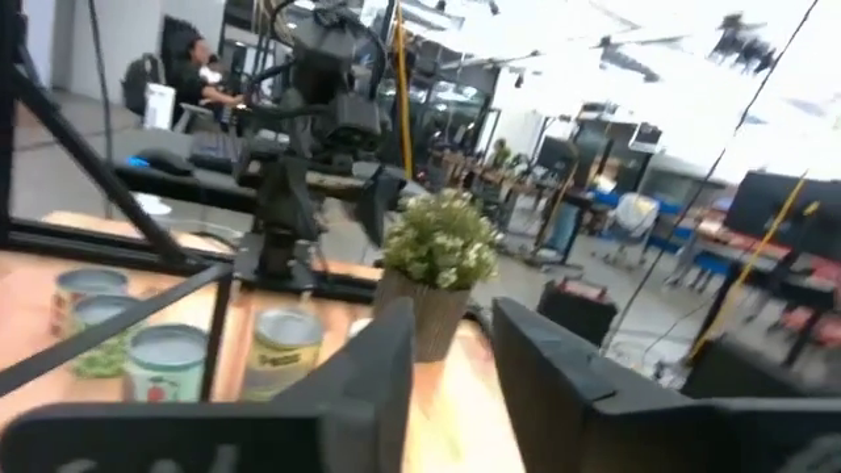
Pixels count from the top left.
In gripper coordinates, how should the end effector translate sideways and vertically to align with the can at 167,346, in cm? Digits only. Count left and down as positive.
21.5, 14.7

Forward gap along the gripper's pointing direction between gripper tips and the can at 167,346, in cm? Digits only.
19.6

